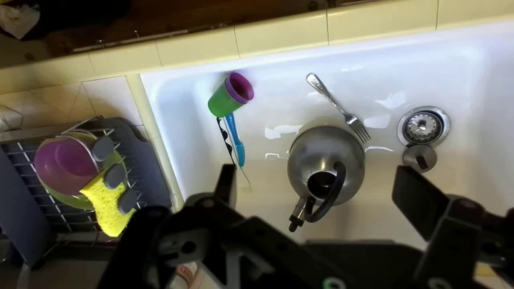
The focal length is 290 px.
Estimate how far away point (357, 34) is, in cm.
47.2
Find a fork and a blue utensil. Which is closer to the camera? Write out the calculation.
Fork: at (331, 98), depth ≈ 69.2 cm
Blue utensil: at (236, 141), depth ≈ 80.6 cm
Compare the depths: 69.2 < 80.6
Closer: fork
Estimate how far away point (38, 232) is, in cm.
80.9
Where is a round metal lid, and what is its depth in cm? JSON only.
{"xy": [419, 157], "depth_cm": 68.8}
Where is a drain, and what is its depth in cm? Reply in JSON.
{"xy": [423, 126], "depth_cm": 67.5}
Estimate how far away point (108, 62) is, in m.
0.588
